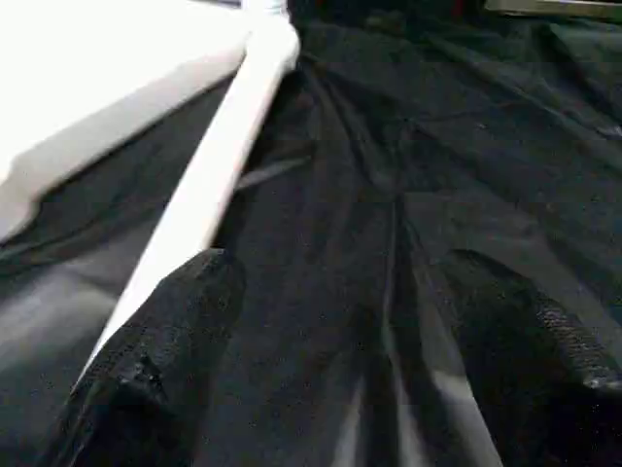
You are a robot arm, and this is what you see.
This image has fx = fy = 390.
**Question:** In this picture, how far from the camera is the surface at 130,260, in centimeters? Answer in a sentence.
**Answer:** The camera is 20.6 centimetres from the surface at 130,260.

**Question:** Depth to the surface at 368,370, please. [centimeters] Tell me briefly.
**Answer:** Roughly 16.6 centimetres.

**Question:** How far back from the lens is the surface at 538,14, in centimeters? Answer in a sentence.
**Answer:** I'd say 49.7 centimetres.

**Question:** how far the surface at 368,370 from the surface at 538,14
[centimeters] Answer in a sentence.
**Answer:** The distance is about 55.4 centimetres.

**Question:** camera to the surface at 196,97 distance pls
[centimeters] Tell me briefly.
**Answer:** Roughly 33.7 centimetres from the viewpoint.

**Question:** how far the surface at 196,97 from the surface at 130,260
[centimeters] Answer in a sentence.
**Answer:** I'd say 18.8 centimetres.

